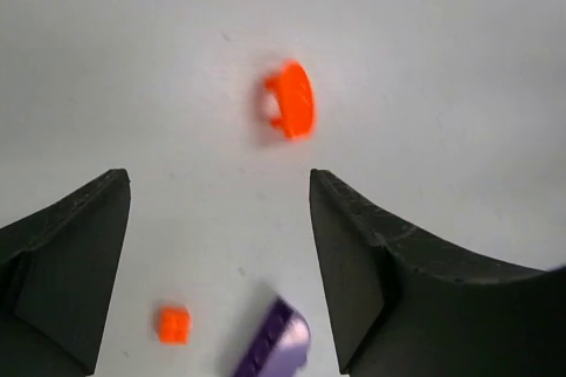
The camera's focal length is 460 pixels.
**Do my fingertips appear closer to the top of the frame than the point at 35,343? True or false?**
True

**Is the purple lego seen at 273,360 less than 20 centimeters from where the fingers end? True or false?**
True

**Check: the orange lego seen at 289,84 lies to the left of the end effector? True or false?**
False

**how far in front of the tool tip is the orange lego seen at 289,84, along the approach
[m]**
Approximately 0.113 meters

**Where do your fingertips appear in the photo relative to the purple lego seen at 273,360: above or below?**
Above

